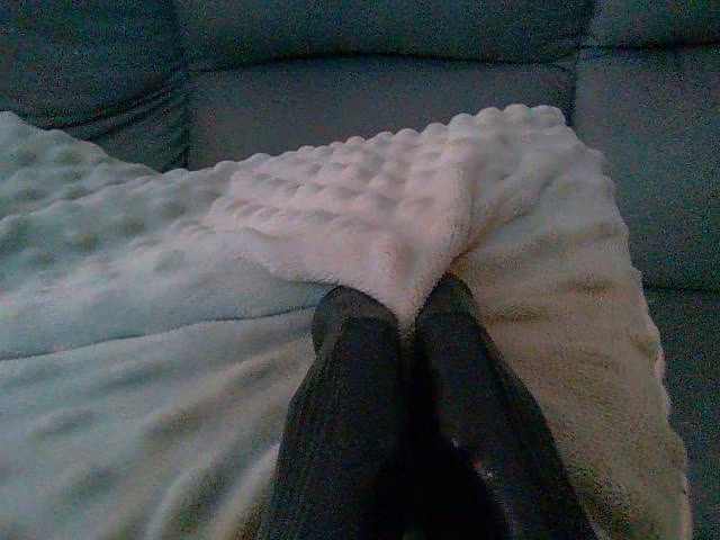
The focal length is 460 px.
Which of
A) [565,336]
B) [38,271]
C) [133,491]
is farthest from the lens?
[38,271]

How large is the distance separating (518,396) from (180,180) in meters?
0.154

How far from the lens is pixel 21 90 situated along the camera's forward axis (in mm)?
613

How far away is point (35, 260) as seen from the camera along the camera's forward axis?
13.6cm

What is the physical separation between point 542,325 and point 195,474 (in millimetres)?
80

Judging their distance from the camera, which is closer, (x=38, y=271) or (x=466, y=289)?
(x=466, y=289)

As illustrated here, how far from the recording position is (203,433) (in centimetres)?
8.9

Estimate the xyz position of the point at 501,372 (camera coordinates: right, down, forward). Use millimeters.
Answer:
(20, 15, 66)

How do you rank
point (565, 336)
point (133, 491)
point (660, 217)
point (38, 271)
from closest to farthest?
point (133, 491) < point (565, 336) < point (38, 271) < point (660, 217)

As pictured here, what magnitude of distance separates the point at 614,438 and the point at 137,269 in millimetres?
113

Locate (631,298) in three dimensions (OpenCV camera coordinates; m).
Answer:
(0.069, 0.008, 0.116)

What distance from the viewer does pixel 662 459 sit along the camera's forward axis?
8.1 cm

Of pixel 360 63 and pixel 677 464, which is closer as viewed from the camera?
pixel 677 464

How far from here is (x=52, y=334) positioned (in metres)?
0.108

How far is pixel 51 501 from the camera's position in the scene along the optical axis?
0.260 feet

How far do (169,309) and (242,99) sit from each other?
1.859 feet

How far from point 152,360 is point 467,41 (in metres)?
0.535

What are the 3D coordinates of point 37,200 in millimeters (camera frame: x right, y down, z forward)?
(-116, -24, 162)

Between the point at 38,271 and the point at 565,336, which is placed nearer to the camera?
the point at 565,336

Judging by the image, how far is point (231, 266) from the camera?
0.364 feet

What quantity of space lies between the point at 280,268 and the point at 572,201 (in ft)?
0.299

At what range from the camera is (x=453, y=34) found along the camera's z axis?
1.708 feet

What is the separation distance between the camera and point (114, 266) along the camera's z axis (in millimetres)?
124
